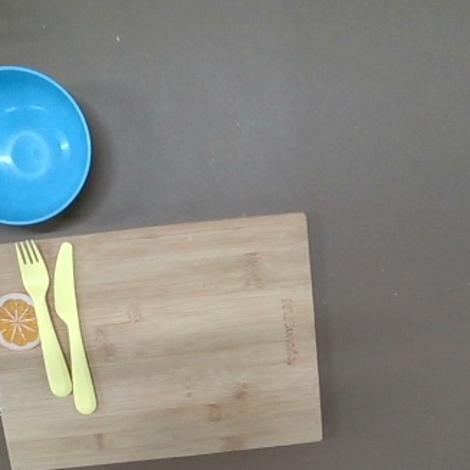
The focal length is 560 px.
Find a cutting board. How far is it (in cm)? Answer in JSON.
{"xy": [196, 312], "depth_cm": 55.4}
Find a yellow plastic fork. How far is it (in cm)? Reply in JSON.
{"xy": [36, 278], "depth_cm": 53.9}
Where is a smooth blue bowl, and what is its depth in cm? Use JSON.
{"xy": [13, 148], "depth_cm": 52.2}
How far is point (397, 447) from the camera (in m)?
0.60
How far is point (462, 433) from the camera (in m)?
0.60
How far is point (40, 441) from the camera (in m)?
0.57
